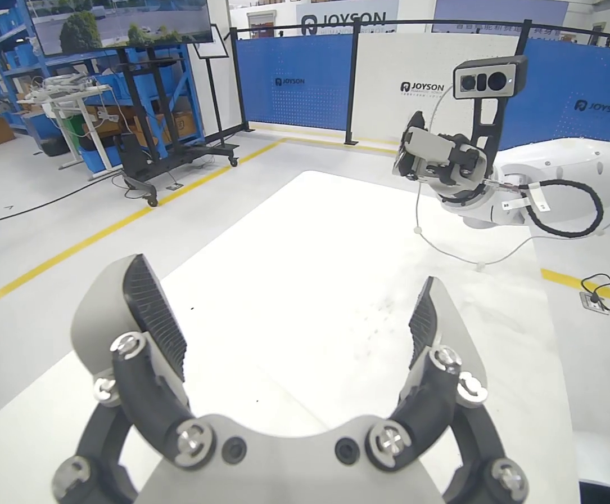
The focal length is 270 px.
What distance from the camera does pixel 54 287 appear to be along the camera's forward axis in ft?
4.56

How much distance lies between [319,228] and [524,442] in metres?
0.46

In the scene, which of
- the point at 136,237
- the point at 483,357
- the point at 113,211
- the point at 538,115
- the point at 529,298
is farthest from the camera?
the point at 538,115

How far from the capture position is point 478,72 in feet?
0.95

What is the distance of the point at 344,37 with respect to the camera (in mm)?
2756

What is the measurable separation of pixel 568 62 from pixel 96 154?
4.32 m

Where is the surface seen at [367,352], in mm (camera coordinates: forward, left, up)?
(352, -84, -133)

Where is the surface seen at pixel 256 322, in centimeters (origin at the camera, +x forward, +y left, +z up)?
(38.5, 7.0, -10.3)

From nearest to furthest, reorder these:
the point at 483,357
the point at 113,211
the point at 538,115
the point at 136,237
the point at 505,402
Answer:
1. the point at 505,402
2. the point at 483,357
3. the point at 136,237
4. the point at 113,211
5. the point at 538,115

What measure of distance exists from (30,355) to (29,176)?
2612 mm

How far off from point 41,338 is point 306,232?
1.43 metres

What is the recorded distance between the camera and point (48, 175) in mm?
2594

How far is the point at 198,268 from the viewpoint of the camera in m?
0.47

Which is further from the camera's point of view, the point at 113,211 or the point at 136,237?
the point at 113,211

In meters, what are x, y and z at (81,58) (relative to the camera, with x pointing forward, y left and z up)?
(2.741, 2.444, 2.120)

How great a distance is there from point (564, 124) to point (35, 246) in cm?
431.0

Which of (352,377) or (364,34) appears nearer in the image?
(352,377)

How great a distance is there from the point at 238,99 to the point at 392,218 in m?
3.79

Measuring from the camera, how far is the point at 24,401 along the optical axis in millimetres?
274

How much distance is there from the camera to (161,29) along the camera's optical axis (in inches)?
78.76

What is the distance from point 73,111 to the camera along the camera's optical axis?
2602mm

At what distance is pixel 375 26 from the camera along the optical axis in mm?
2640

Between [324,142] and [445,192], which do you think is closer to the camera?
[445,192]
